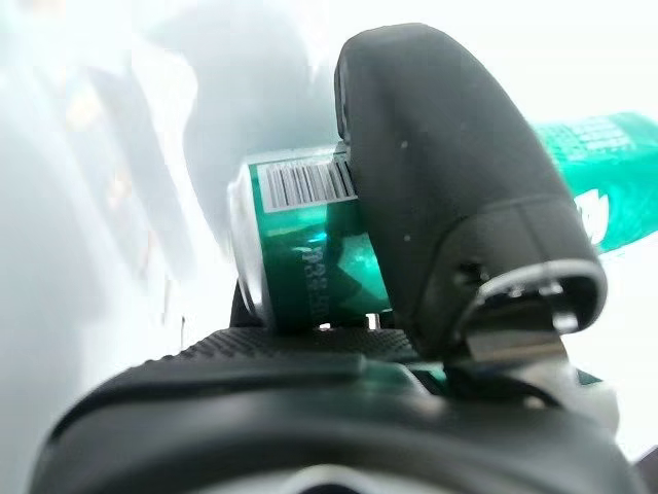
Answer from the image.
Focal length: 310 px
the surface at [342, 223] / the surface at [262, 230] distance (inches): 0.7
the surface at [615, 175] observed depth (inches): 3.3
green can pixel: [309, 279]
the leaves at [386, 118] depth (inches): no leaves in view
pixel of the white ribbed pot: not in view
